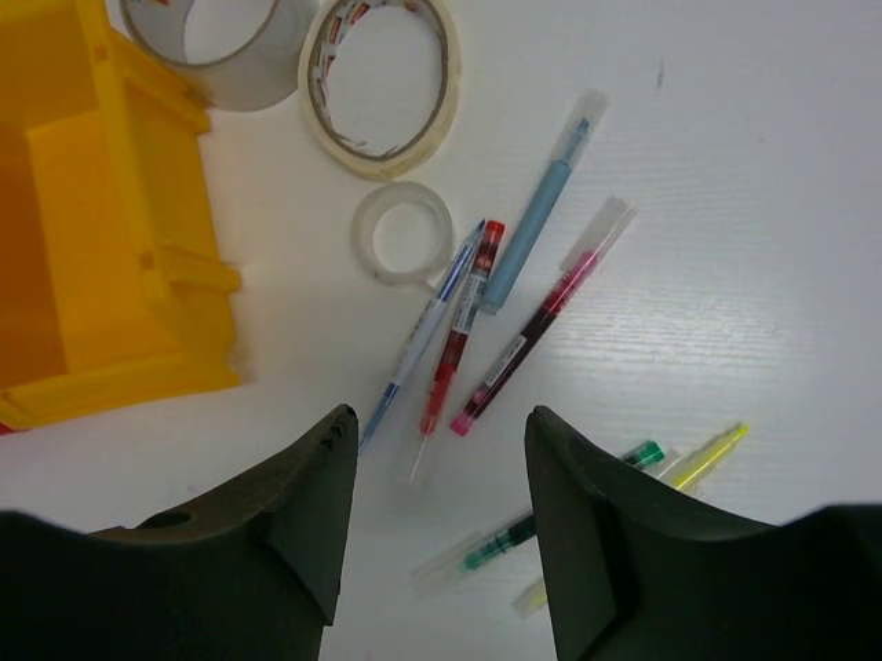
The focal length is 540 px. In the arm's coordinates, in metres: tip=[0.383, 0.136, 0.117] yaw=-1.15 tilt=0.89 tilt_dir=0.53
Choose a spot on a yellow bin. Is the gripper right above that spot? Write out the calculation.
Yellow bin: at (117, 285)
Where the gripper would land: (477, 391)
Error right in the picture ≈ -0.195 m
Error up in the picture ≈ 0.058 m
Picture right, in the arm's axes = (cos(yaw), sin(yaw)) = (cos(-1.15), sin(-1.15)) = (0.408, -0.913)
Picture up, in the arm's axes = (-sin(yaw), cos(yaw)) = (0.913, 0.408)
Move = error right × picture right + error up × picture up = -0.195 × (0.408, -0.913) + 0.058 × (0.913, 0.408) = (-0.027, 0.202) m
Goal = tip + move = (0.383, 0.136) + (-0.027, 0.202) = (0.356, 0.338) m
Distance to move = √((-0.027)² + 0.202²) = 0.204 m
Lined up (within 0.02 m)? 0.204 ≥ 0.02, so no
